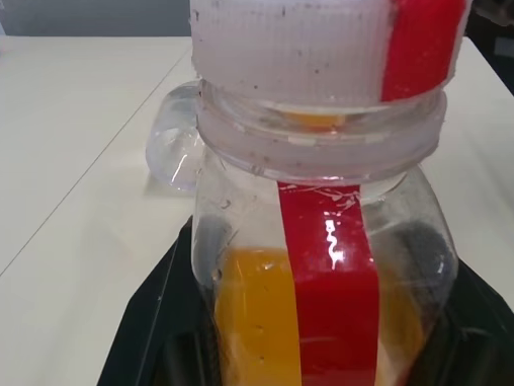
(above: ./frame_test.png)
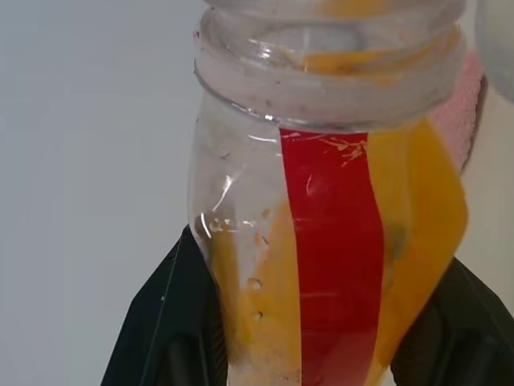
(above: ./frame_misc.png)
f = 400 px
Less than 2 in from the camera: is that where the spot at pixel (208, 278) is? no
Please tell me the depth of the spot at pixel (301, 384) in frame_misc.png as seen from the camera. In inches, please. 3 in
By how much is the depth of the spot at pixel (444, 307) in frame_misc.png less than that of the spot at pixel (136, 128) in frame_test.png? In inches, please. 13 in
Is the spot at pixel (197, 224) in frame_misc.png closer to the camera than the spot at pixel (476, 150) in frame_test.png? yes
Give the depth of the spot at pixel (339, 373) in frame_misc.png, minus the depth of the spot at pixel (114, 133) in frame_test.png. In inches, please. -12 in
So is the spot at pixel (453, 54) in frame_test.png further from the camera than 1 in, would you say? yes
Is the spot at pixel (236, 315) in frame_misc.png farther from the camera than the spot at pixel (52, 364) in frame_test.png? no
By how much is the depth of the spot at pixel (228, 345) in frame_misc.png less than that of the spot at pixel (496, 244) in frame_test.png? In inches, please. 7 in
